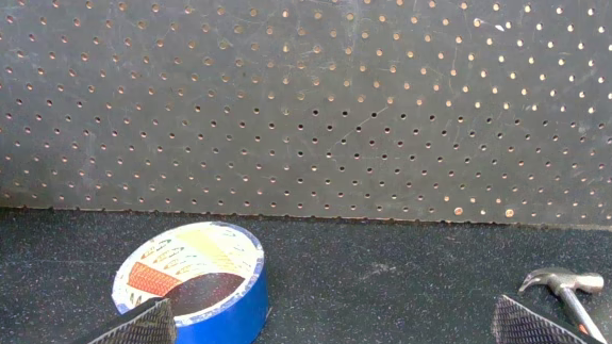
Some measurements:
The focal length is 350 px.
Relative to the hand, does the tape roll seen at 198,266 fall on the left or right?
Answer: left
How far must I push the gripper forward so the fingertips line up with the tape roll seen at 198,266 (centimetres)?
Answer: 13.7 cm
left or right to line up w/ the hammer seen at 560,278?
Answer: right
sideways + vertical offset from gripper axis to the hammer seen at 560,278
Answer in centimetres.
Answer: 17.5 cm right and 11.3 cm down
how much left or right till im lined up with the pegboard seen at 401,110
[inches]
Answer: 2.1 in right
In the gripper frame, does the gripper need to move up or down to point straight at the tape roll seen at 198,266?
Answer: down
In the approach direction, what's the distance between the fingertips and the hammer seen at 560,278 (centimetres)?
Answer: 13.9 cm
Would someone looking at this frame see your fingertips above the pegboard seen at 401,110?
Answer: no
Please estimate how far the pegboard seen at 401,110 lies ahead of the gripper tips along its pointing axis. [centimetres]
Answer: 22.8 cm
